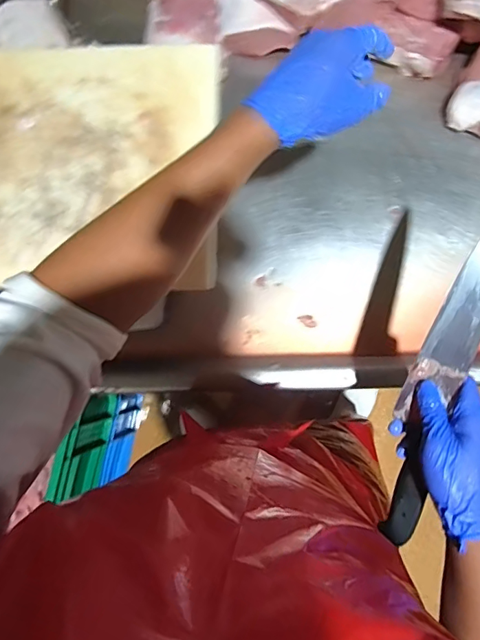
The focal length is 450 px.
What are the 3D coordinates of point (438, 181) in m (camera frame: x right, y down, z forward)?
(0.303, -0.213, 0.648)

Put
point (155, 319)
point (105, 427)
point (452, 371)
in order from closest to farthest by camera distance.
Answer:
point (452, 371)
point (155, 319)
point (105, 427)

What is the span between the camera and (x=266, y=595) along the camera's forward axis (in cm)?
22.2

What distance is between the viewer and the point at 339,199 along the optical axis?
667mm

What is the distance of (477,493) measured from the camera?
393 millimetres

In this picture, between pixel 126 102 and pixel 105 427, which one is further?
pixel 105 427

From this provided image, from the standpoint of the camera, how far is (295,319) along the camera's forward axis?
2.152 feet

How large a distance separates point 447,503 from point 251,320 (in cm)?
34.5

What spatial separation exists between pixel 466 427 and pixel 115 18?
837 mm

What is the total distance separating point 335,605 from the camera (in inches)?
9.03

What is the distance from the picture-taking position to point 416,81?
67.5 centimetres

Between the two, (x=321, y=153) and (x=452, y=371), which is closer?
(x=452, y=371)

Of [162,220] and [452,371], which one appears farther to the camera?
[452,371]

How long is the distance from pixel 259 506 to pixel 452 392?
250mm

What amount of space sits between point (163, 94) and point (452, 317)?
41.1 centimetres

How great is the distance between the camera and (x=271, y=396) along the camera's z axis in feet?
4.876

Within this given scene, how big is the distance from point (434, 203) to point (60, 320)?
1.837 ft

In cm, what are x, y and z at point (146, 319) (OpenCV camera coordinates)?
(-12.4, -0.6, 61.5)

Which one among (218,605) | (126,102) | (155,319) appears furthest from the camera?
(155,319)

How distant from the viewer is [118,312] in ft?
1.183

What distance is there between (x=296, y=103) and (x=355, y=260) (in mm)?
364

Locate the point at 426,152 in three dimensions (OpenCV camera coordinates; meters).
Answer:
(0.296, -0.268, 0.672)

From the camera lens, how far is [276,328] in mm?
657
